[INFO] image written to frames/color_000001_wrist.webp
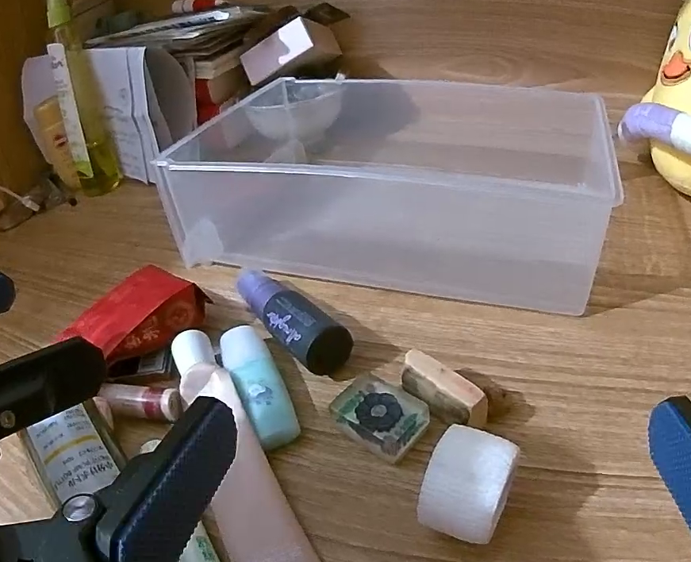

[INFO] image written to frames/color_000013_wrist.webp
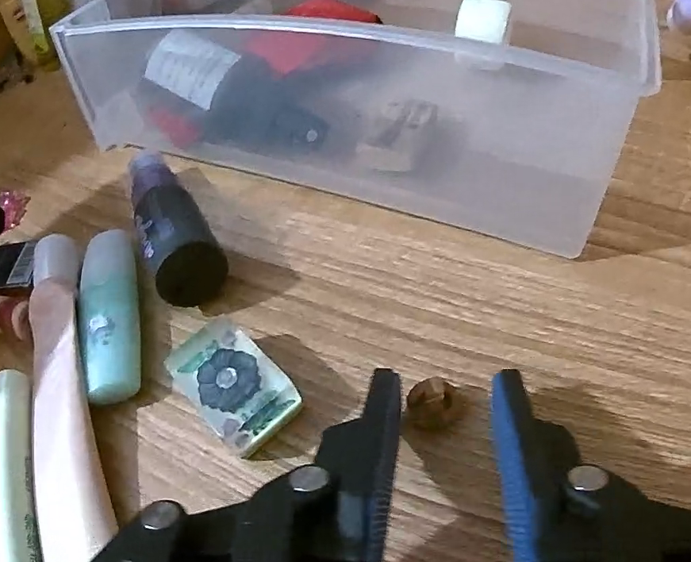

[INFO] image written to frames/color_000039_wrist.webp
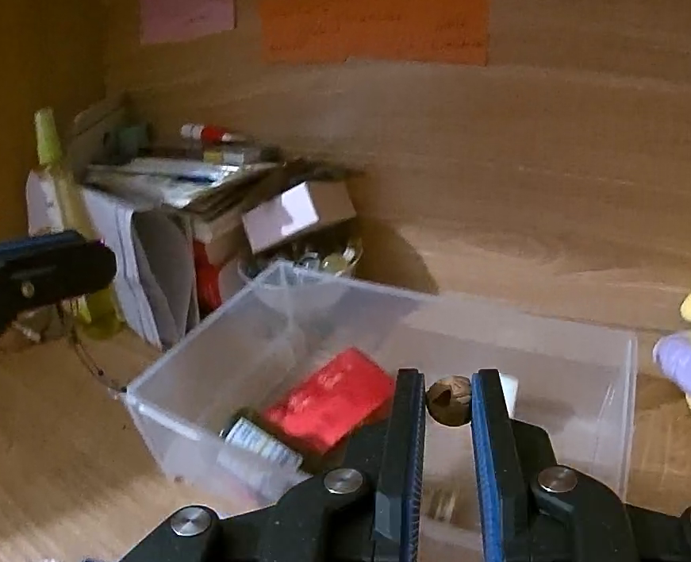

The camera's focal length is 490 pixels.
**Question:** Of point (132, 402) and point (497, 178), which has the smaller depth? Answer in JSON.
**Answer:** {"result": "point (132, 402)"}

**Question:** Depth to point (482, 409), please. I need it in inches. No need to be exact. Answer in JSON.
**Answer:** {"result_in": 4}

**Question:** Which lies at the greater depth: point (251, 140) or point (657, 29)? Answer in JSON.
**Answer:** {"result": "point (251, 140)"}

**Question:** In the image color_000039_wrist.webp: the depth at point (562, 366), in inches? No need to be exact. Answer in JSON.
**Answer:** {"result_in": 11}

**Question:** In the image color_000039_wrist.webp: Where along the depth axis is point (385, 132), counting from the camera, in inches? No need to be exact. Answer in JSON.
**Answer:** {"result_in": 16}

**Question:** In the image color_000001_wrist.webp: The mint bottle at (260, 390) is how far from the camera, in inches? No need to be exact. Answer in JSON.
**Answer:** {"result_in": 8}

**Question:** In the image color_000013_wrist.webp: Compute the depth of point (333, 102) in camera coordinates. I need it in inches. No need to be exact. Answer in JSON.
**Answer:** {"result_in": 6}

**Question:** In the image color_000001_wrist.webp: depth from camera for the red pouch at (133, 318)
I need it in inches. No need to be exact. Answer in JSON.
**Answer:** {"result_in": 9}

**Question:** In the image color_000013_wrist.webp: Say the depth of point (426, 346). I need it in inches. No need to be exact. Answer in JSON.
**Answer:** {"result_in": 6}

